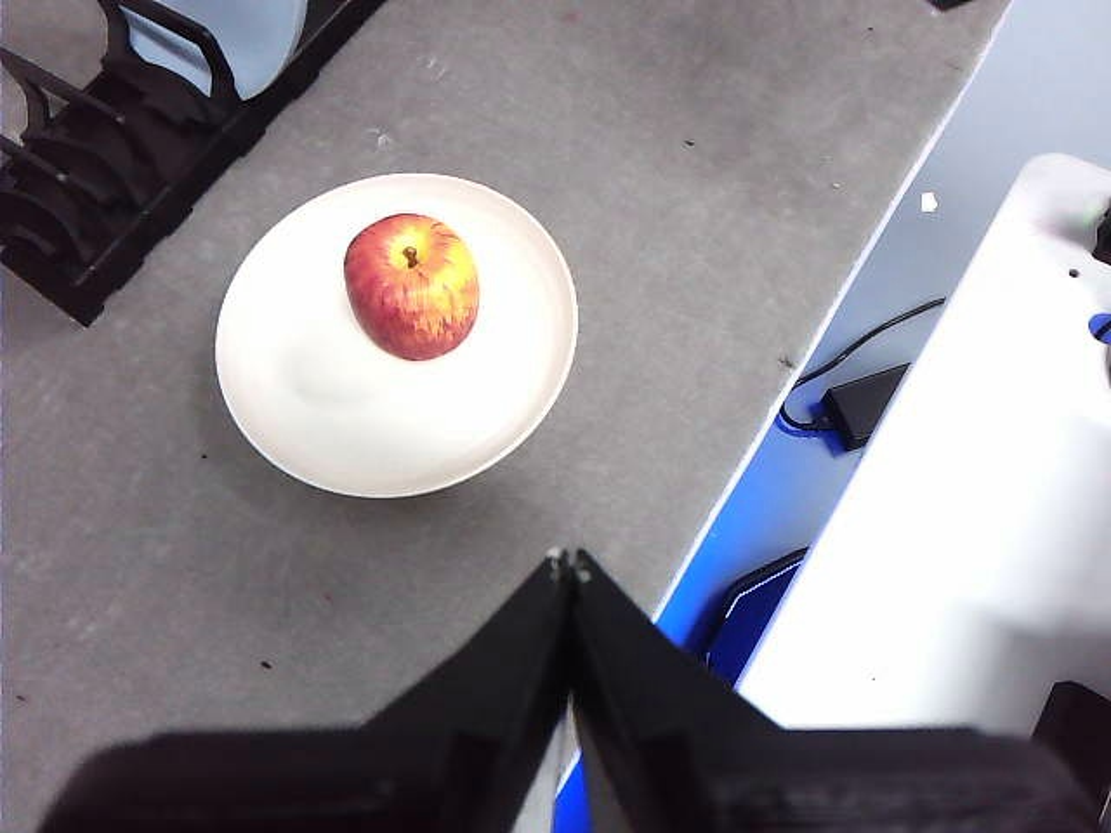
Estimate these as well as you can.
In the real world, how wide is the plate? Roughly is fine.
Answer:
Approximately 20 cm.
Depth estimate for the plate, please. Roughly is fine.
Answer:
Approximately 44 cm.
